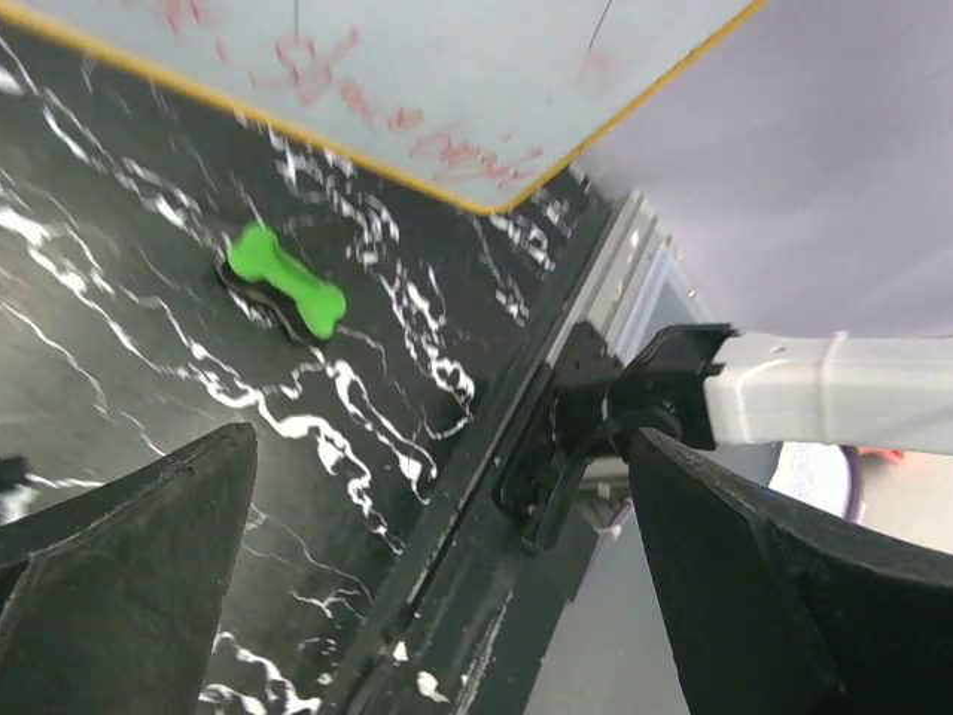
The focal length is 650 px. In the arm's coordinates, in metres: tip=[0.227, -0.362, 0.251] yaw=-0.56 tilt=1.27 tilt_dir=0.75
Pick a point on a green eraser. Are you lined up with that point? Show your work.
Green eraser: at (261, 261)
Going straight down, the gripper lands at: (136, 502)
Gap right in the image: about 0.041 m
Gap up in the image: about 0.134 m
Image right, in the arm's axes = (cos(yaw), sin(yaw)) = (cos(-0.56), sin(-0.56)) = (0.847, -0.531)
Image up, in the arm's axes = (-sin(yaw), cos(yaw)) = (0.531, 0.847)
Move = gap right * image right + gap up * image up = 0.041 * (0.847, -0.531) + 0.134 * (0.531, 0.847) = (0.106, 0.092) m
Target = tip + move = (0.227, -0.362) + (0.106, 0.092) = (0.333, -0.270) m
Distance to move = sqrt(0.106^2 + 0.092^2) = 0.140 m
Lined up (within 0.02 m)? 0.140 >= 0.02, so no
